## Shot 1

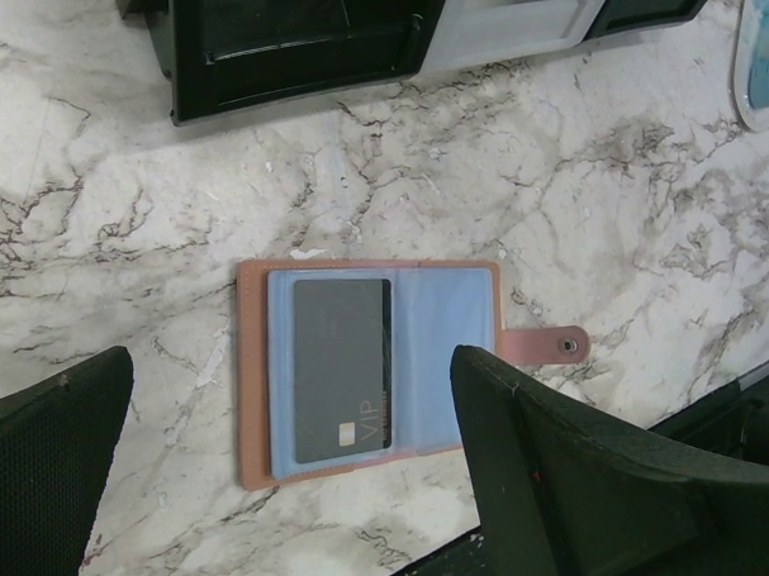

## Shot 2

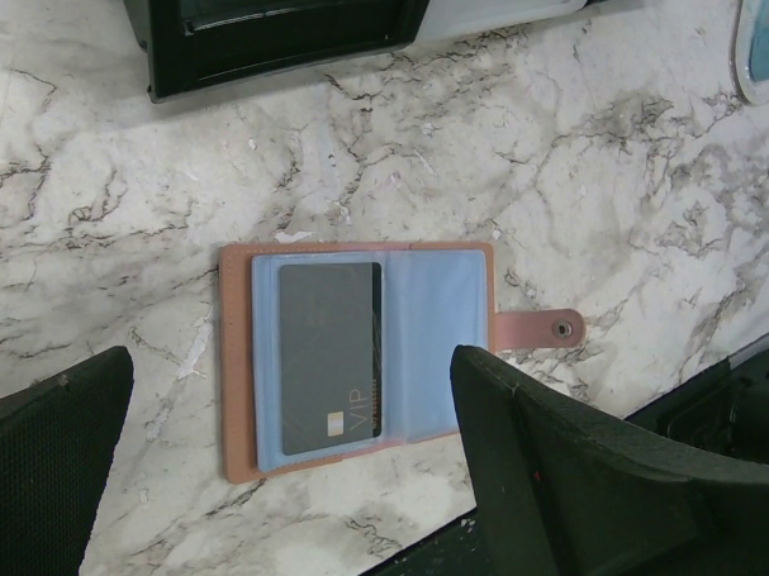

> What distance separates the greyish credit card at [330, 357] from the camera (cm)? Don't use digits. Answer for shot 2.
Twenty-five centimetres
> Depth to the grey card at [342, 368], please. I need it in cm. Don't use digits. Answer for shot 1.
Twenty-six centimetres
